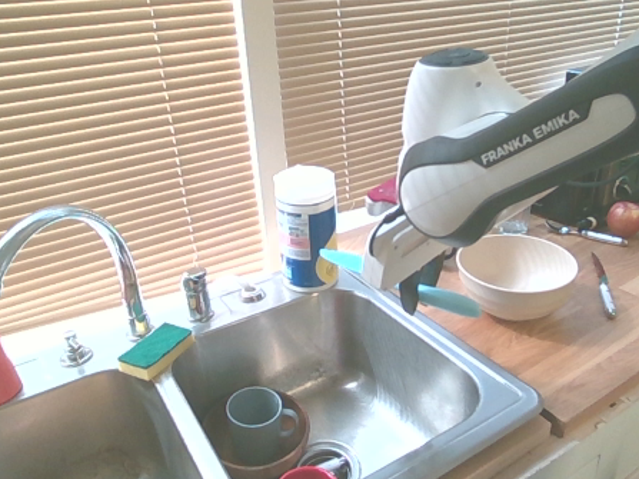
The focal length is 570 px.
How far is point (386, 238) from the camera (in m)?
0.628
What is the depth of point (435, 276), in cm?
75.3
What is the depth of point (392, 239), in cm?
62.6
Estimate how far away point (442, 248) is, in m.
0.713
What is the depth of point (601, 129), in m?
0.390
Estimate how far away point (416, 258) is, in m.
0.676
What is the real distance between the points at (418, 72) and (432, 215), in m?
0.164
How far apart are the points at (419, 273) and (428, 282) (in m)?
0.044
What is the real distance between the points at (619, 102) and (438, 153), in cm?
15.1
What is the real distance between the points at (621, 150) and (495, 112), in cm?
17.1
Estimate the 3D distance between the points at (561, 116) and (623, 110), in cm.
4.0
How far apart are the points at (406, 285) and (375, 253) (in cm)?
12.1
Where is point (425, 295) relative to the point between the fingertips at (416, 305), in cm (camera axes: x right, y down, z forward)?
1.0, -1.5, -0.8
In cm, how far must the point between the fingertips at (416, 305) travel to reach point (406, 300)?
2.8
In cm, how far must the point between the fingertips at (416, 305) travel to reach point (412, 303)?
3.0
